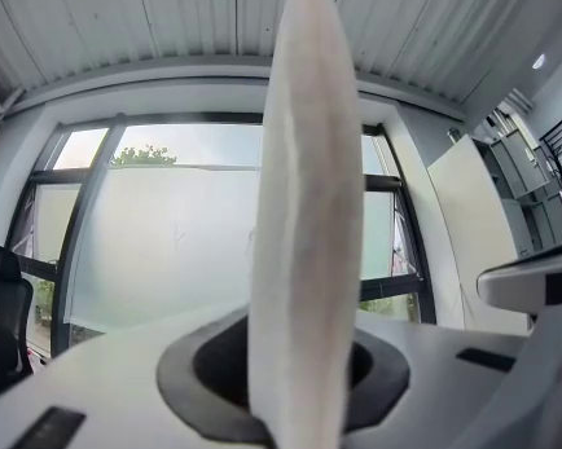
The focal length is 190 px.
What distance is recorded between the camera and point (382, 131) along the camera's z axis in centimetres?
164.7

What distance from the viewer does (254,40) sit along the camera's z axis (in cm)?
113.5

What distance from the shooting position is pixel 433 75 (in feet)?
4.409

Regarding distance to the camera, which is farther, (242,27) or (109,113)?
(109,113)

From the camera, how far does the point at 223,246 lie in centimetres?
122.7

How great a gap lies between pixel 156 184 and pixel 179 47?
1.179 meters

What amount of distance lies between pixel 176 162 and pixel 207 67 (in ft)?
2.636

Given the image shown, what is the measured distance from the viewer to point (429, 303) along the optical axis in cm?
116.2

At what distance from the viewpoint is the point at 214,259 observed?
1195mm

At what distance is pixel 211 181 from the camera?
1349mm

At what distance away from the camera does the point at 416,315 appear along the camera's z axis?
4.108 ft

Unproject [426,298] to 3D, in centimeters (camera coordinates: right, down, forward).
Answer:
(102.3, 54.6, 118.8)

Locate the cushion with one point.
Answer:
(306, 192)

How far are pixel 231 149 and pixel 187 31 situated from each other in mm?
1054

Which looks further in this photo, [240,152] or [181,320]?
[240,152]

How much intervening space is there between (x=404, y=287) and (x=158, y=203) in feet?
5.974

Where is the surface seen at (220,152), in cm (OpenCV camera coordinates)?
(-48.3, -57.5, 143.8)
